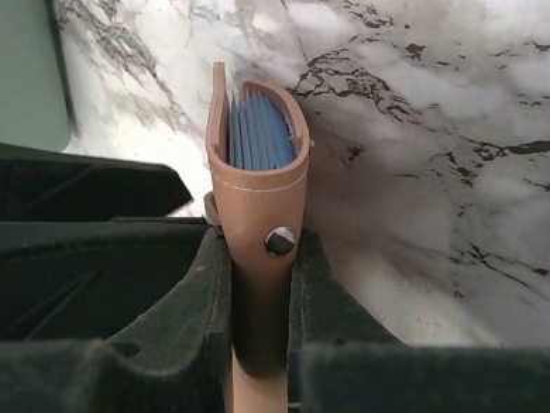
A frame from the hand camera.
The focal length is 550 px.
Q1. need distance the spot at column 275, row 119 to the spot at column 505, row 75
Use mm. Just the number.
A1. 59

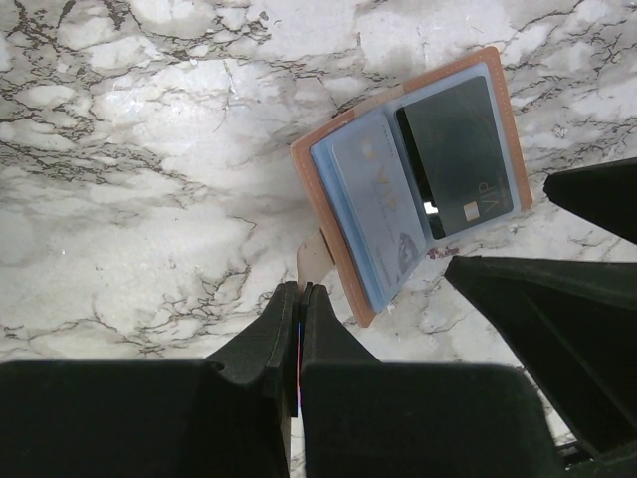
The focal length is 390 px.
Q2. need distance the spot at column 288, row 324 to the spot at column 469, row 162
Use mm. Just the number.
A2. 178

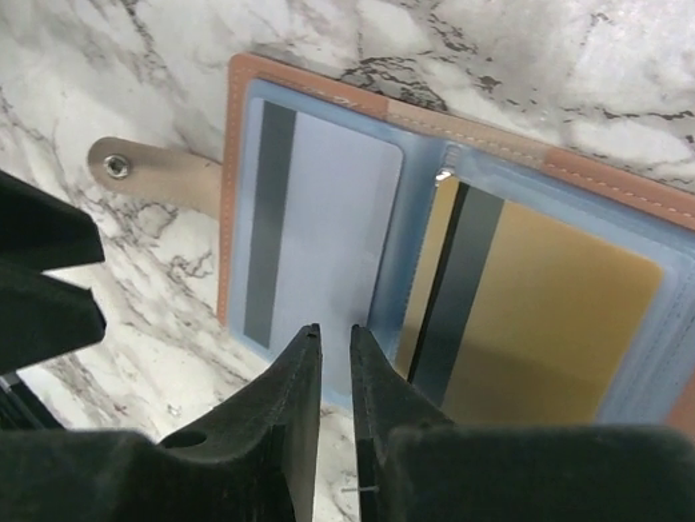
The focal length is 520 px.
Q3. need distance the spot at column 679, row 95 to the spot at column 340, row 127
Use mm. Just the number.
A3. 79

